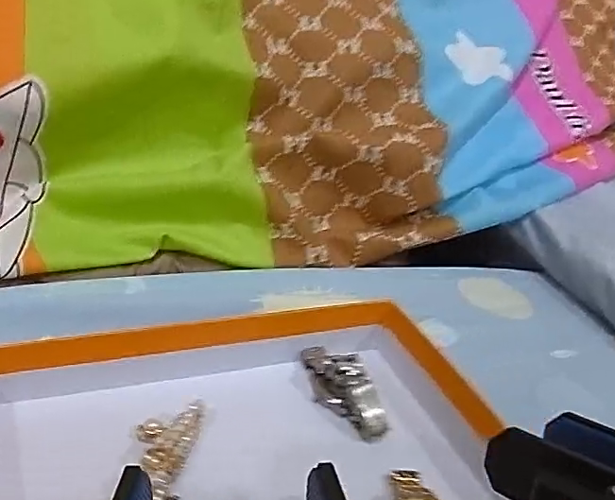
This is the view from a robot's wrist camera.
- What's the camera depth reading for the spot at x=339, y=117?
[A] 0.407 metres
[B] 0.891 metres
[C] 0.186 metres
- [A]
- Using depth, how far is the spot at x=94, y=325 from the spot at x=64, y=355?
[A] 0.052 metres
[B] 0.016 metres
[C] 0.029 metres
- [A]
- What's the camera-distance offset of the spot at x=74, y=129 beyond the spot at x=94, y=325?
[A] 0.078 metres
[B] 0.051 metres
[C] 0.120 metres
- [B]
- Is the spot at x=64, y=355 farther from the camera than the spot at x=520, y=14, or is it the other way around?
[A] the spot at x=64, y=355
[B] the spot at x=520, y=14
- [B]
